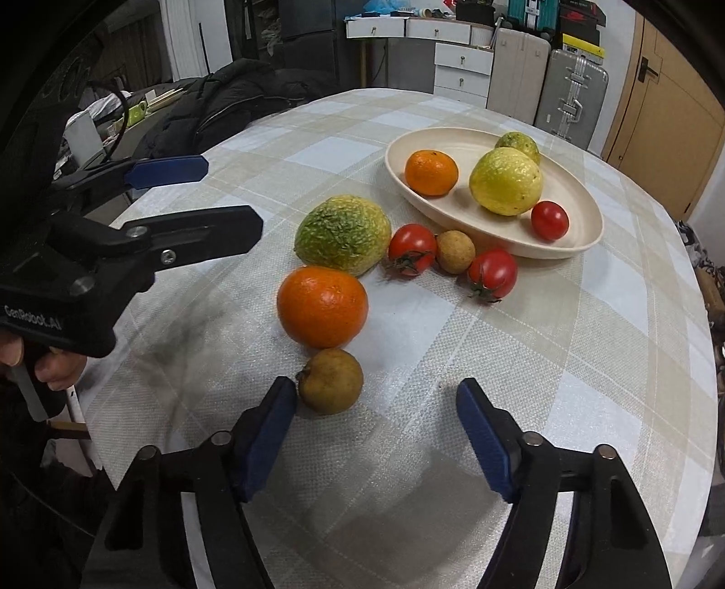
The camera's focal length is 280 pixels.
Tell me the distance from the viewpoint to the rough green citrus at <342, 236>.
about 13.6 cm
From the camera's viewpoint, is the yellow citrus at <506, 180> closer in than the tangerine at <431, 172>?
yes
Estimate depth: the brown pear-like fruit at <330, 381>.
about 10.5 cm
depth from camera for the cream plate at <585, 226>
about 18.2 cm
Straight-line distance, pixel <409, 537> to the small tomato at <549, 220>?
about 21.2 cm
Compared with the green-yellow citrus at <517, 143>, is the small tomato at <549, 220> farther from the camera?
no
